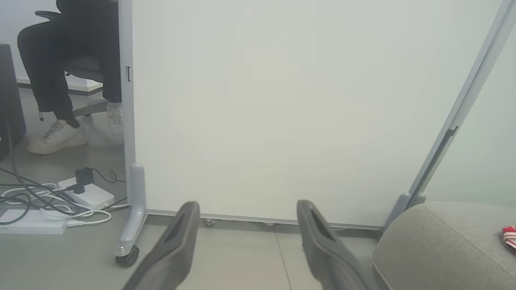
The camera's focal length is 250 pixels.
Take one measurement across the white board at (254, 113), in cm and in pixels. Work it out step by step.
True span ≈ 93.1 cm
Edges: (134, 113), (447, 113)
Span in the image = 447 - 134 = 313 px
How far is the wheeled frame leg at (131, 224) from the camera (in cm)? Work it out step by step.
True span ≈ 27.6 cm
Edges: (124, 266), (142, 167)
Span in the image = sqrt((142 - 124)^2 + (266 - 167)^2) = 101 px
Distance from the camera = focal length * true span / span in the image = 250 * 27.6 / 101 = 68.3 cm
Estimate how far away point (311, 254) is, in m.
0.082
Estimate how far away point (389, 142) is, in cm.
77.9
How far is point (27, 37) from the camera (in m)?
0.937
